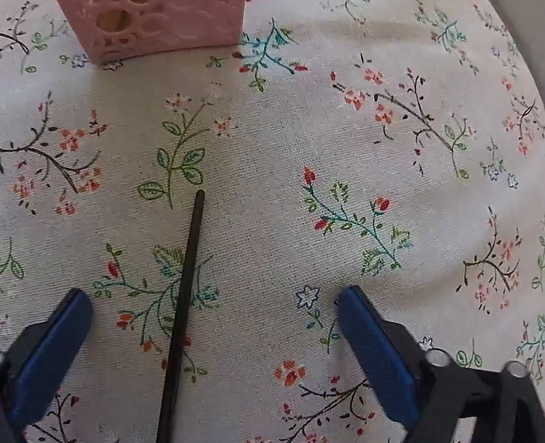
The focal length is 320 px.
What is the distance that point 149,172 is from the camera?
112 millimetres

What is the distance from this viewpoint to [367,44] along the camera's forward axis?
140 mm

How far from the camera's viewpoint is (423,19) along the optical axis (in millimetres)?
153

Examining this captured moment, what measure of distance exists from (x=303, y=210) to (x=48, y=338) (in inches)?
3.82

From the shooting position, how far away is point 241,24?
0.376ft

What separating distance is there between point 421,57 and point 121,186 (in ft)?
0.53

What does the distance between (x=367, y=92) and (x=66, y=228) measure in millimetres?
139

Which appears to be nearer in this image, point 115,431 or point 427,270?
point 115,431

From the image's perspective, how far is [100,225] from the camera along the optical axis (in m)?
0.11

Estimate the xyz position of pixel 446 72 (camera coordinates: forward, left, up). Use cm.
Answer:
(14.9, -10.2, 8.0)

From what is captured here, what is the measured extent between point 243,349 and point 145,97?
10.5 cm

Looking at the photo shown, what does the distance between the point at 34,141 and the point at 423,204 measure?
16.9cm

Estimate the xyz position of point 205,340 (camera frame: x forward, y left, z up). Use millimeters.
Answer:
(108, 23, -43)

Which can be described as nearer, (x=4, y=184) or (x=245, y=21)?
(x=4, y=184)

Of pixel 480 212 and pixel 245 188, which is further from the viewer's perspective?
pixel 480 212

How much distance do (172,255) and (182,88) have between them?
67mm

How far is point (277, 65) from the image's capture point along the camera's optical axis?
0.13 m

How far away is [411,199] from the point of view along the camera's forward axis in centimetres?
13.1

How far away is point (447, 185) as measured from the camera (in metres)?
0.14

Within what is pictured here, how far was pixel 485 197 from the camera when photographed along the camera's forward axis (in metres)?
0.14

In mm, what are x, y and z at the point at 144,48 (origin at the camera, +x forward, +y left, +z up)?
(115, 52, 73)
